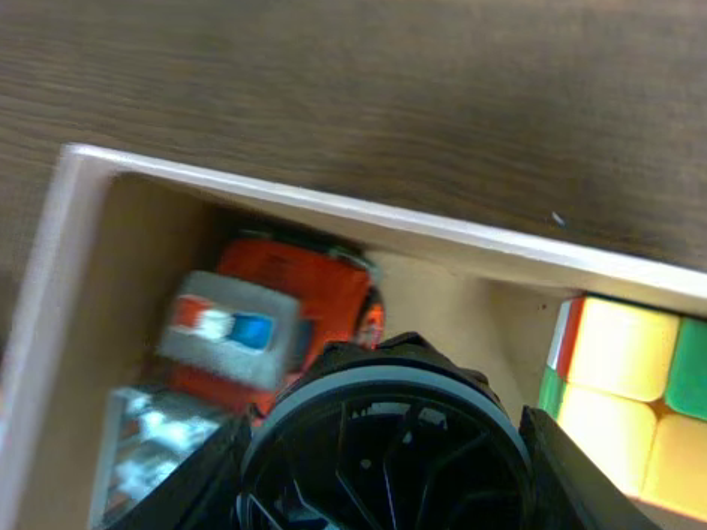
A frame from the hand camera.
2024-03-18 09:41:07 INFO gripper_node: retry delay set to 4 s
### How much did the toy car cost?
The photo doesn't show what it cost, so I can't tell.

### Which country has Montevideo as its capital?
Uruguay

### Measure the car at column 268, row 333 to the point at column 387, row 446, straight line. Measure in centimetres. Tell me briefly.
About 6.7 cm, straight-line.

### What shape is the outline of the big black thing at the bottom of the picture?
Round

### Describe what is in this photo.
An open box sits on a dark wood-look surface, seen from above. Inside are a red and grey toy car, a colourful puzzle cube and a shiny silvery item. A round black object fills the bottom of the view.

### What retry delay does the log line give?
4 s

### Please estimate how far the point at column 487, row 413 lies from the cube at column 664, row 391. Measure in centimetres. Tell me briefly.
Somewhere around 7.6 cm.

### How far does the point at column 387, row 446 lie from the point of view of this shot? Measure in centimetres. Answer in a sentence.
The camera is 8.0 cm from the point at column 387, row 446.

### Need the closer of the cube at column 664, row 391 and the point at column 165, row 292 to the camera. Tell me briefly.
the cube at column 664, row 391

